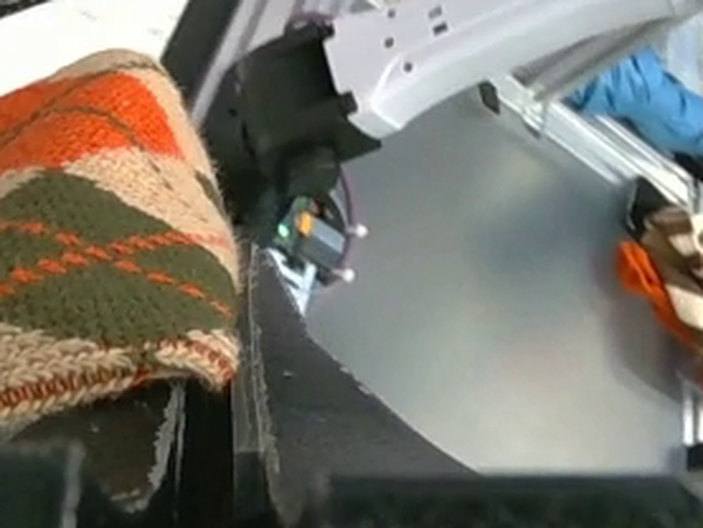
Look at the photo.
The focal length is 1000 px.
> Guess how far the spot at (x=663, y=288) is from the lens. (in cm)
89.9 cm
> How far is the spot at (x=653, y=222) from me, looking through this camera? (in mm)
918 mm
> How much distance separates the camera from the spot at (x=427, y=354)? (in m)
0.743 m
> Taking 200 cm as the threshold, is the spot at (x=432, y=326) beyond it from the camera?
Nope
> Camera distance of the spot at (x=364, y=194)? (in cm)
76.1 cm
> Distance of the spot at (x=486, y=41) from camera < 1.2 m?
Yep
